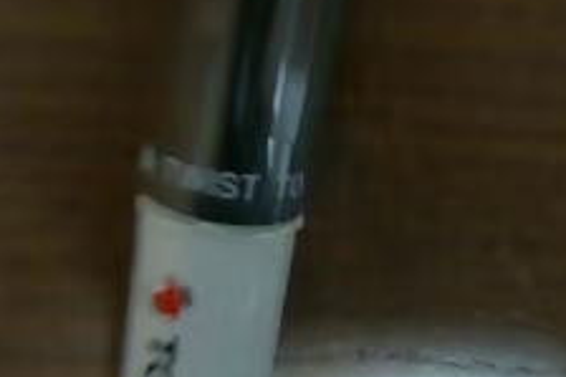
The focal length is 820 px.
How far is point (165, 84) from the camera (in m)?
0.079
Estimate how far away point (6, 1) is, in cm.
7.8
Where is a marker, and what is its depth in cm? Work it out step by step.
Pixel: (226, 158)
Edges: (138, 240), (285, 265)
Apparent size = √((285 - 138)² + (265 - 240)²) = 149 px
Physical size ≈ 1.4 cm
Distance = focal length · physical size / apparent size = 820 · 1.4 / 149 = 7.7 cm
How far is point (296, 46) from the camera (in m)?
0.073
